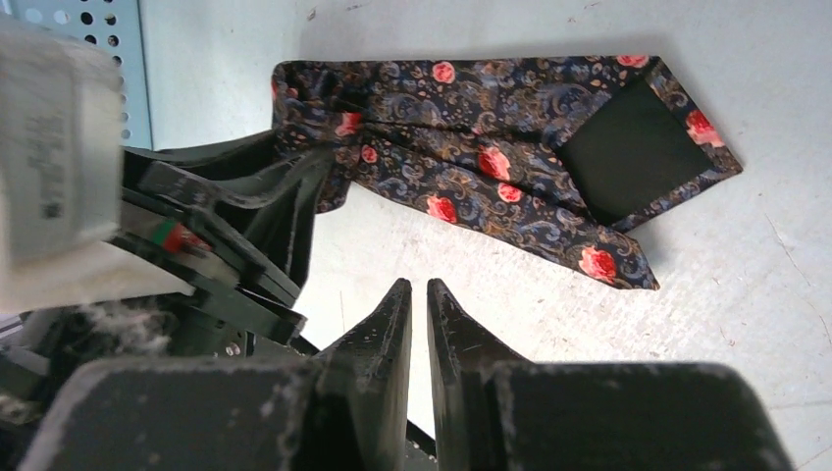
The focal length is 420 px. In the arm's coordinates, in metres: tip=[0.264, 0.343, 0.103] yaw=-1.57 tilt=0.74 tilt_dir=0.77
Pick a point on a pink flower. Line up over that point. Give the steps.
Pink flower: at (702, 134)
Where the gripper would land: (509, 217)
Error right in the image ≈ 0.075 m
Error up in the image ≈ 0.047 m
Image right, in the arm's axes = (cos(yaw), sin(yaw)) = (cos(-1.57), sin(-1.57)) = (0.001, -1.000)
Image up, in the arm's axes = (-sin(yaw), cos(yaw)) = (1.000, 0.001)
Move = error right · image right + error up · image up = 0.075 · (0.001, -1.000) + 0.047 · (1.000, 0.001) = (0.047, -0.075) m
Target = tip + move = (0.264, 0.343) + (0.047, -0.075) = (0.311, 0.268) m
Distance to move = √(0.047² + (-0.075)²) = 0.089 m
Lined up already (within 0.02 m)? 0.089 ≥ 0.02, so no
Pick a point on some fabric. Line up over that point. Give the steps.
Fabric: at (545, 149)
Where the gripper would land: (509, 217)
Error right in the image ≈ 0.015 m
Error up in the image ≈ 0.036 m
Image right, in the arm's axes = (cos(yaw), sin(yaw)) = (cos(-1.57), sin(-1.57)) = (0.001, -1.000)
Image up, in the arm's axes = (-sin(yaw), cos(yaw)) = (1.000, 0.001)
Move = error right · image right + error up · image up = 0.015 · (0.001, -1.000) + 0.036 · (1.000, 0.001) = (0.036, -0.015) m
Target = tip + move = (0.264, 0.343) + (0.036, -0.015) = (0.300, 0.328) m
Distance to move = √(0.036² + (-0.015)²) = 0.039 m
Lined up already (within 0.02 m)? 0.039 ≥ 0.02, so no
